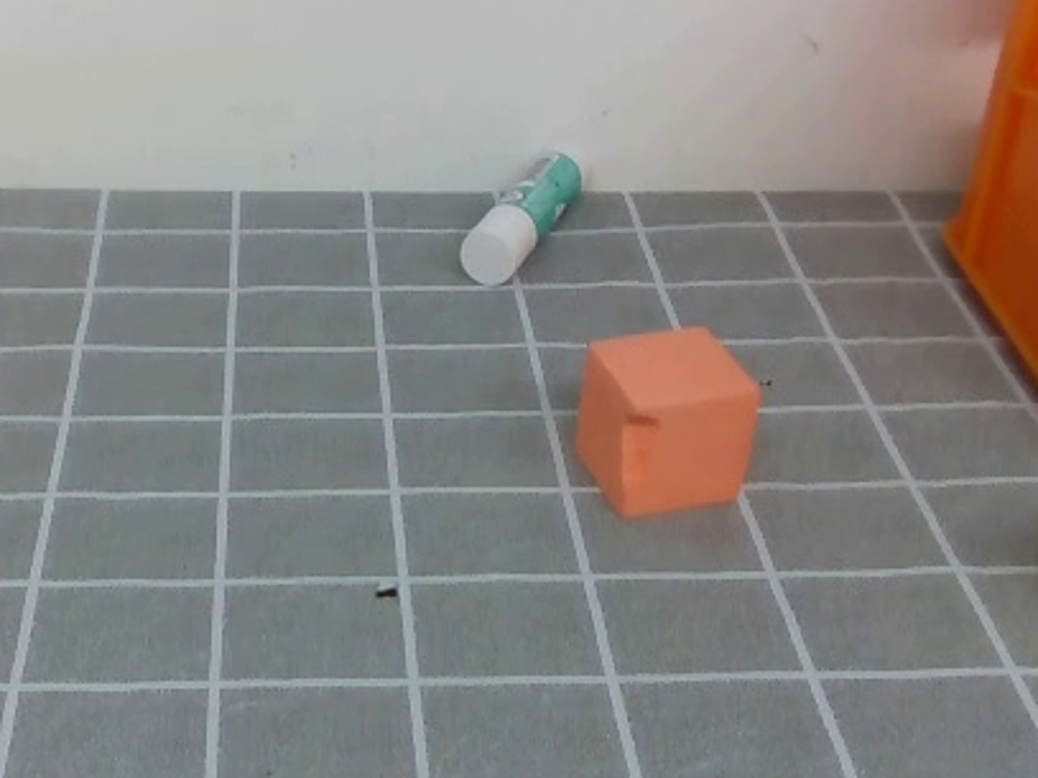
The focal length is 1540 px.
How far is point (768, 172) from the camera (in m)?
0.583
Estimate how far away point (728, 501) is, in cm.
43.7
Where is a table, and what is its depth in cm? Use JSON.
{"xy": [161, 751], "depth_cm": 36.1}
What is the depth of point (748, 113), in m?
0.569
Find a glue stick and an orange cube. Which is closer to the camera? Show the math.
Glue stick: at (521, 218), depth: about 52.9 cm
Orange cube: at (669, 417), depth: about 41.0 cm
Depths: 41.0 < 52.9
Closer: orange cube
